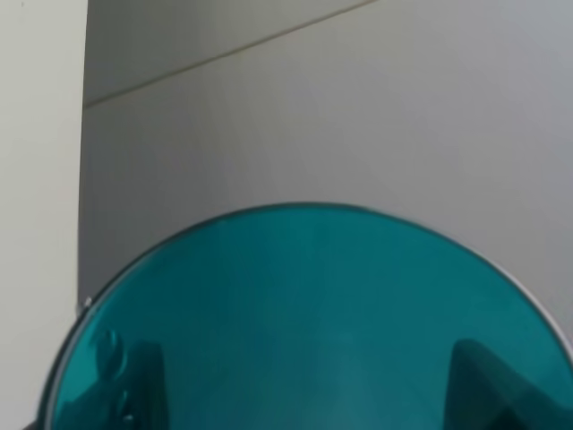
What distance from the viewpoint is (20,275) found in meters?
0.280

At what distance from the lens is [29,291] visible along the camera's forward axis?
0.283 meters

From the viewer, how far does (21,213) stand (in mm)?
288

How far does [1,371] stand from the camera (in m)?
0.261

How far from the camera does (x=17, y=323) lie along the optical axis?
27.3cm

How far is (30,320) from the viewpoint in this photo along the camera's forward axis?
28.0cm

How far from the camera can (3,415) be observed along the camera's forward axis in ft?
0.840

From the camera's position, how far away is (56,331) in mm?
294
